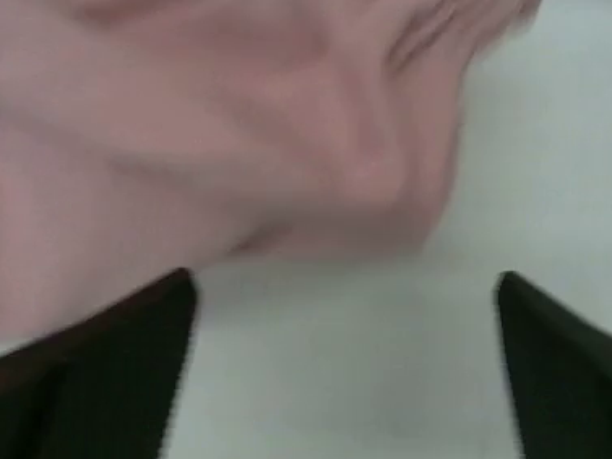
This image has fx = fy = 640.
the surface at column 359, row 283 z-depth - 333 mm
the surface at column 211, row 458 range from camera - 360 mm
the surface at column 434, row 394 range from camera - 341 mm
distance camera to the surface at column 39, row 356 - 98 mm
straight-line distance the surface at column 322, row 367 to the surface at column 166, row 393 - 218 mm
closer one (the surface at column 166, row 393, the surface at column 322, row 367) - the surface at column 166, row 393
depth at the surface at column 396, row 412 - 344 mm
